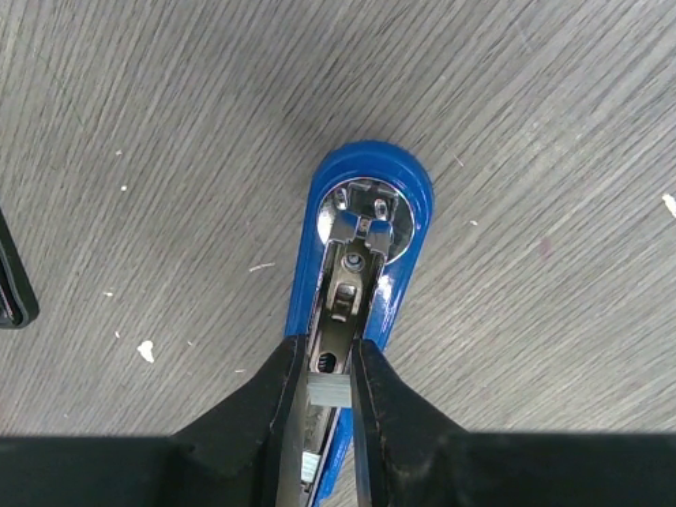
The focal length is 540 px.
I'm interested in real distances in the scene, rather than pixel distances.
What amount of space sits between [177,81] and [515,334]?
132mm

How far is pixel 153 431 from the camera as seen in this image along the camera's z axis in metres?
0.229

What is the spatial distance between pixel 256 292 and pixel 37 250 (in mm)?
81

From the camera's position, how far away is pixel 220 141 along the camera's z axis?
0.161m

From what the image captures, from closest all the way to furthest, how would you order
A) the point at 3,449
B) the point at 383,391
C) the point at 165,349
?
the point at 3,449 < the point at 383,391 < the point at 165,349

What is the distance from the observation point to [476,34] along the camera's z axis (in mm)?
138

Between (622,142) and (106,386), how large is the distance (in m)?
0.207

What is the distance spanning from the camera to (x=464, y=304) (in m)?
0.176

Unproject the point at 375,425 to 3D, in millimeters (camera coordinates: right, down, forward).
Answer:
(6, 28, 84)

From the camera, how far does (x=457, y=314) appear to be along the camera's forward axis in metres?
0.178

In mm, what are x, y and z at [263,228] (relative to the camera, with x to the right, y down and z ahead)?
(-24, -8, 173)

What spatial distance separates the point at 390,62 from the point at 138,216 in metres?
0.095

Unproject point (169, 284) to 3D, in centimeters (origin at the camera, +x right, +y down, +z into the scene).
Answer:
(-6.0, 1.1, 18.9)

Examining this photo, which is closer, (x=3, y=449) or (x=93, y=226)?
(x=3, y=449)

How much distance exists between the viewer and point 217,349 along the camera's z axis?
7.92 inches

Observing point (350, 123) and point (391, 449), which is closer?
point (391, 449)

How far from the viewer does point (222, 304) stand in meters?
0.190

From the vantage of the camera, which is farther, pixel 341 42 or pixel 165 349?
pixel 165 349

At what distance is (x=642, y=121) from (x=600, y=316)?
6.2 cm

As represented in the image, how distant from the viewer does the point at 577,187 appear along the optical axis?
15.2 cm

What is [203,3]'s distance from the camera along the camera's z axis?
0.144 metres

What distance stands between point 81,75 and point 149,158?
29mm

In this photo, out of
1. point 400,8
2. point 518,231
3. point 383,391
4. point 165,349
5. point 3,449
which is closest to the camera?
point 3,449
